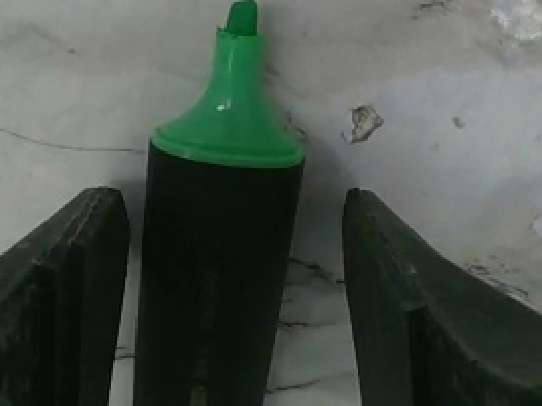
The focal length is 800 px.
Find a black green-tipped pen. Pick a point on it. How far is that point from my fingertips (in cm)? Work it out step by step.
Where the fingertips would meet: pixel (229, 208), depth: about 14.9 cm
Black green-tipped pen: pixel (225, 168), depth: about 13.4 cm
Ahead = object depth - fingertip depth = 13.4 - 14.9 = -1.5 cm
Right of the fingertips: about 0.0 cm
Down from the fingertips: about -0.9 cm
Total distance = sqrt(ahead^2 + right^2 + down^2) = sqrt((-1.5)^2 + 0.0^2 + (-0.9)^2) = 1.7 cm
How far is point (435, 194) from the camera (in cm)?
15.2
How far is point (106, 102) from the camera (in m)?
0.150
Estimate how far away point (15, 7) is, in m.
0.146
